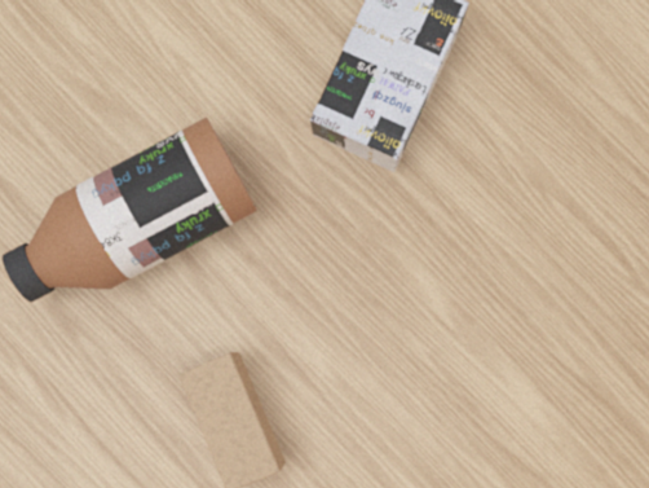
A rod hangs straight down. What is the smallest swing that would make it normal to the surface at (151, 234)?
40 degrees.
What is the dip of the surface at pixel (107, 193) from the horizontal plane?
22 degrees.
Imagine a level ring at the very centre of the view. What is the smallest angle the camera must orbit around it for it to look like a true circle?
7 degrees.
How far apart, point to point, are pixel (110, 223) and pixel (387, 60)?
172 mm.
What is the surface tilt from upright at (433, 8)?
90 degrees.
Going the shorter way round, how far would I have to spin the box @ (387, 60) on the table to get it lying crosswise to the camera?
65 degrees.
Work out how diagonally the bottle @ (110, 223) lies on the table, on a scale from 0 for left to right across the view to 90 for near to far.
28 degrees.
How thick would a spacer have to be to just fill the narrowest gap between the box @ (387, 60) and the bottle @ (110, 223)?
49 mm.
